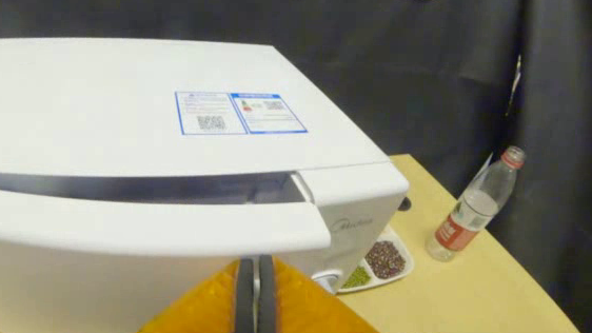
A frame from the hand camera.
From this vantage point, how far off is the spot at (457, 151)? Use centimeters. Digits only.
93.7

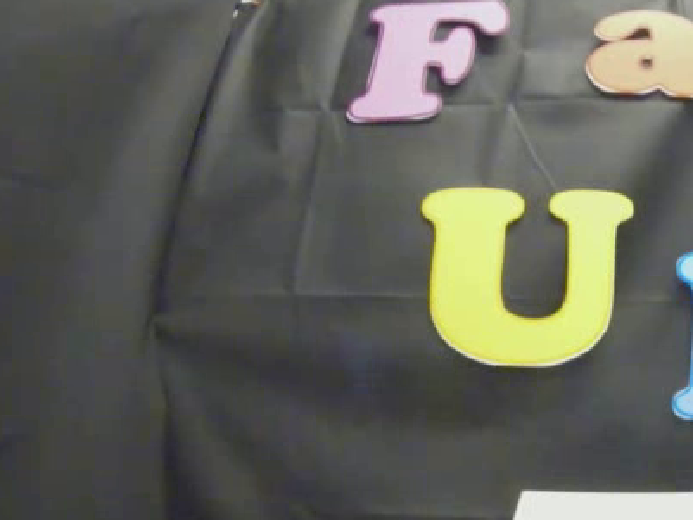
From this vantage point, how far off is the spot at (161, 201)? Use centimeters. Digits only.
95.8

